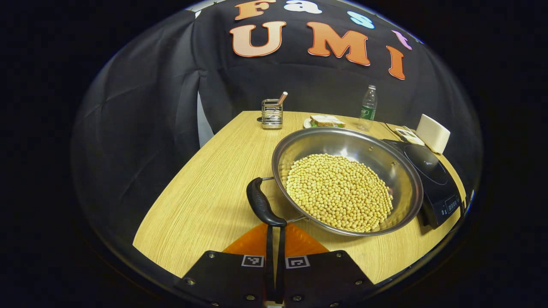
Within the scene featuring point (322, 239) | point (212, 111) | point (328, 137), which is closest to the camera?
point (322, 239)

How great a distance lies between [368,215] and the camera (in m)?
0.159

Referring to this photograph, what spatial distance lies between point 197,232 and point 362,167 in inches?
14.02

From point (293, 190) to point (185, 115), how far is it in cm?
68.2

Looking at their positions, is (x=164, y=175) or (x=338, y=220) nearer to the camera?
(x=338, y=220)

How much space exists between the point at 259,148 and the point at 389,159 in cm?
34.1

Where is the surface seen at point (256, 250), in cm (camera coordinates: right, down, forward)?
(-1.4, 8.5, 8.2)

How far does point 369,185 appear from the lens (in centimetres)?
21.5

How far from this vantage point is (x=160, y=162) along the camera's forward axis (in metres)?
0.479

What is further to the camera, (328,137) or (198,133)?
(198,133)

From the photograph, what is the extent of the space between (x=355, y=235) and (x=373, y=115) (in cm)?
53.5

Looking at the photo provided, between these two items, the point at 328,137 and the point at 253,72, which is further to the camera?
the point at 253,72

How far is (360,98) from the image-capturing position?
0.591m

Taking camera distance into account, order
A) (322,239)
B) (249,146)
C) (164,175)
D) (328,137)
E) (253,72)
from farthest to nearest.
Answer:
(253,72), (164,175), (249,146), (328,137), (322,239)

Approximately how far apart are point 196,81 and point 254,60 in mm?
350

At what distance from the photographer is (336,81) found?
22.42 inches

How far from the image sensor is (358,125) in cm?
49.9

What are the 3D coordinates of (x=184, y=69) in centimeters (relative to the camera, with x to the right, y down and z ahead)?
(-48.5, -52.5, 46.3)

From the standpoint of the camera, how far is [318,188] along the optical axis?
0.222 metres

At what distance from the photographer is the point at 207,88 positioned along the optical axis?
0.632m

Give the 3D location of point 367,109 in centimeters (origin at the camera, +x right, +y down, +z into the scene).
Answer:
(37.3, -20.9, 41.5)

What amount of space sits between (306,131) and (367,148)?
0.545 ft

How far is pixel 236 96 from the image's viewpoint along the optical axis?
74.2 cm
